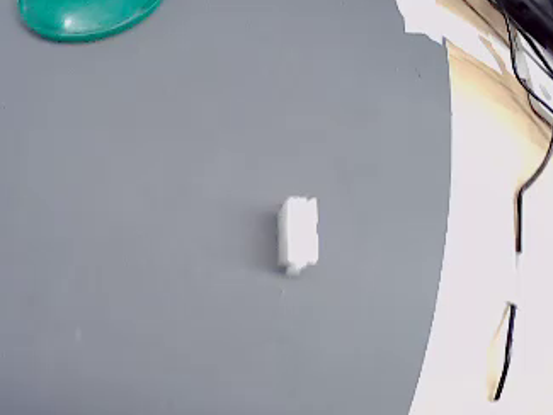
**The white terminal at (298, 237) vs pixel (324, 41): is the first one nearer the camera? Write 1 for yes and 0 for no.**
1

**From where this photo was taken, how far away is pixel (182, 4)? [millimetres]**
228

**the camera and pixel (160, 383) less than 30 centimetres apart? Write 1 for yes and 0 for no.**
1

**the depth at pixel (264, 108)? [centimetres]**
22.4

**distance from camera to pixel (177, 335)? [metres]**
0.196

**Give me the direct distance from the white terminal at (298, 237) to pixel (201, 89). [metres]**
0.084

